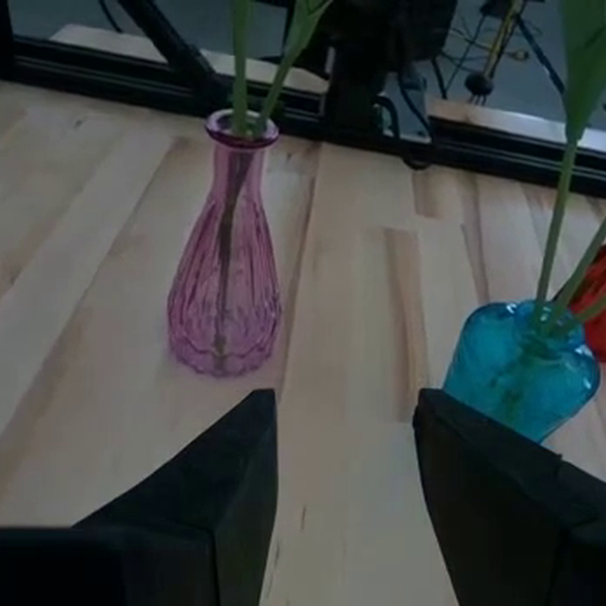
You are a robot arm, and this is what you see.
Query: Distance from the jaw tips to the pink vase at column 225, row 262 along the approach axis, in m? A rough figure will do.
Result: 0.20m.
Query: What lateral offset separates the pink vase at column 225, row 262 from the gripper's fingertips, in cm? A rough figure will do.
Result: 5cm left.
